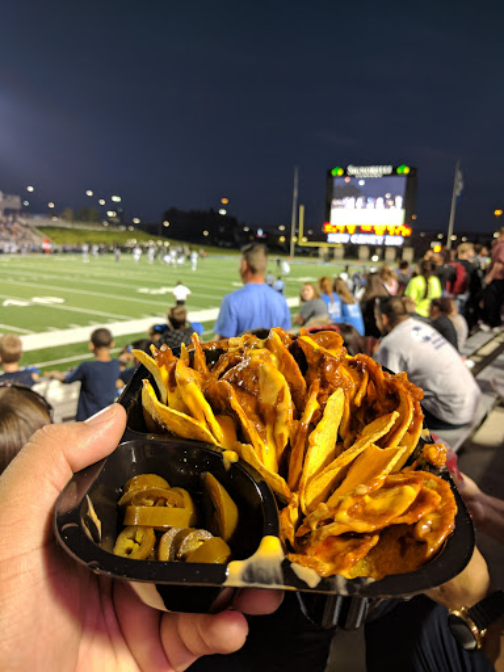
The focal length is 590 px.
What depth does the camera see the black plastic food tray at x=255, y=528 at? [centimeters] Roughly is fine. 28
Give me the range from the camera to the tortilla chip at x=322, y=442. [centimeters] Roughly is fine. 29
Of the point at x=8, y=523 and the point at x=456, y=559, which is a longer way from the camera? point at x=8, y=523
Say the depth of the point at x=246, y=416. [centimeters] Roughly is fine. 29
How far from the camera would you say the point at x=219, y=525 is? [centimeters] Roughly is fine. 28
